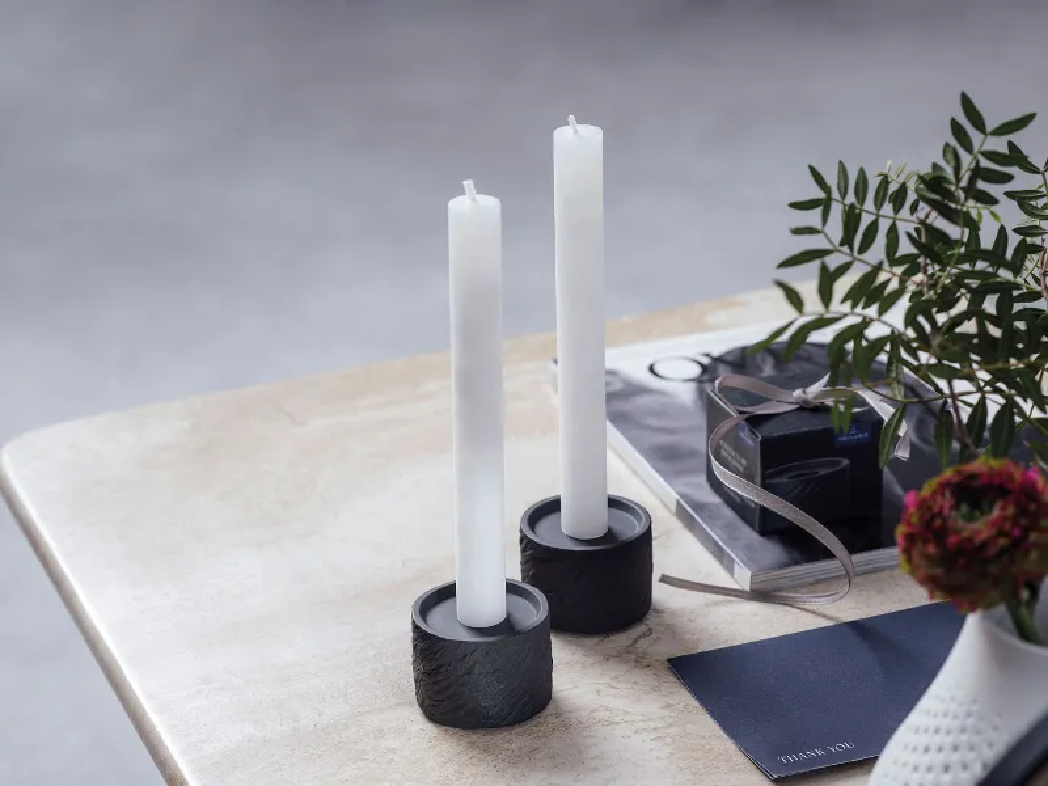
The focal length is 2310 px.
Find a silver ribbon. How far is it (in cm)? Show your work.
Location: (777, 502)
Edges: (767, 601), (801, 389)
Size in pixels = sqrt((801 - 767)**2 + (601 - 389)**2) = 215 px
Physical size ~ 13.1 cm
Depth = focal length * physical size / size in pixels = 2310 * 13.1 / 215 = 140.7 cm
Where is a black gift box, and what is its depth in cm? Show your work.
Location: (798, 459)
Edges: (708, 426), (882, 490)
Size in pixels = sqrt((882 - 708)**2 + (490 - 426)**2) = 185 px
Physical size ~ 11.5 cm
Depth = focal length * physical size / size in pixels = 2310 * 11.5 / 185 = 143.6 cm
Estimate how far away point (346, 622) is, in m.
1.389
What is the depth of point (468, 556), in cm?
125.4
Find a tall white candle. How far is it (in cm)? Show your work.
Location: (476, 405)
Edges: (472, 181), (480, 625)
Size in pixels = sqrt((480 - 472)**2 + (625 - 181)**2) = 444 px
Physical size ~ 23.7 cm
Depth = focal length * physical size / size in pixels = 2310 * 23.7 / 444 = 123.3 cm
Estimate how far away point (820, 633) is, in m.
1.350
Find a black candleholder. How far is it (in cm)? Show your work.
Location: (481, 660)
Edges: (411, 660), (552, 659)
Size in pixels = sqrt((552 - 411)**2 + (660 - 659)**2) = 141 px
Physical size ~ 7.7 cm
Depth = focal length * physical size / size in pixels = 2310 * 7.7 / 141 = 126.1 cm
